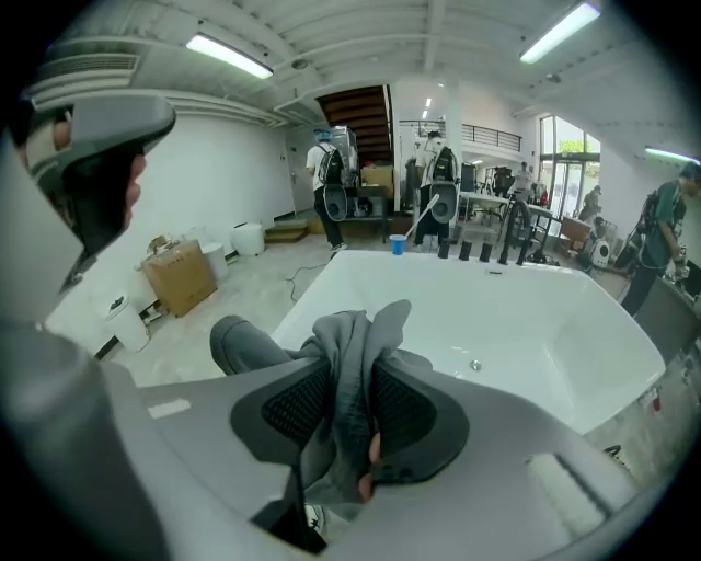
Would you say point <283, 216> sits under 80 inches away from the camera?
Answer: no
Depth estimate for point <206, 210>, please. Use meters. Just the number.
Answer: 1.920
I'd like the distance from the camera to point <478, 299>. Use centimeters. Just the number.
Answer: 63.7
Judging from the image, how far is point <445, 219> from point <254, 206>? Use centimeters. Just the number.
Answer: 330.8
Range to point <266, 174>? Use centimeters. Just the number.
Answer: 297.7
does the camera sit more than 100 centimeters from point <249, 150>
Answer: yes
